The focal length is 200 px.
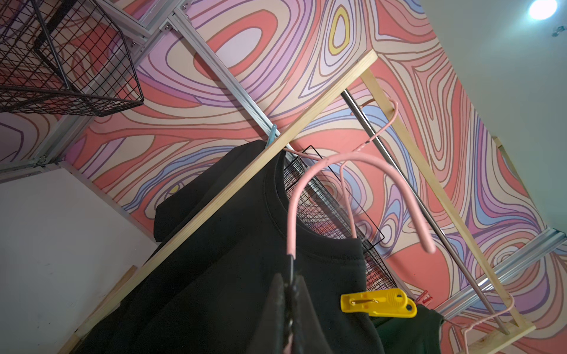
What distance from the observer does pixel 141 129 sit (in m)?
0.528

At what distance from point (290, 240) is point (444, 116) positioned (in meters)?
0.719

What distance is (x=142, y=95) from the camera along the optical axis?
12.36 inches

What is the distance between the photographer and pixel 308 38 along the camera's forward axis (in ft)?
1.670

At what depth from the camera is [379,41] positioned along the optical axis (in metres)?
0.527

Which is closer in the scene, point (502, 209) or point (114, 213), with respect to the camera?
point (114, 213)

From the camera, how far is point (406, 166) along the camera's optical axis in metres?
0.618

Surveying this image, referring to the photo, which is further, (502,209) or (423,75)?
(502,209)

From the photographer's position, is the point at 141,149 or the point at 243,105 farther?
the point at 141,149

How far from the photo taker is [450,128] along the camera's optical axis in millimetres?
602

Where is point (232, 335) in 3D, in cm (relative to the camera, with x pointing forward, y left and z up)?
(22.0, 5.8, -16.9)

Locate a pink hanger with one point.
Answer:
(291, 214)

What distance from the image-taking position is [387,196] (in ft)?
2.099

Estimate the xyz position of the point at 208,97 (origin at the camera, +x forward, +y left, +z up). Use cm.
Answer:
(52.1, 20.0, 19.0)

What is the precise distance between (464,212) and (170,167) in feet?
3.083

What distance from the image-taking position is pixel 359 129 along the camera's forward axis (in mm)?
580

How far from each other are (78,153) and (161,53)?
341 millimetres

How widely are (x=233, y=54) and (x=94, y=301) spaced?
1.892 ft
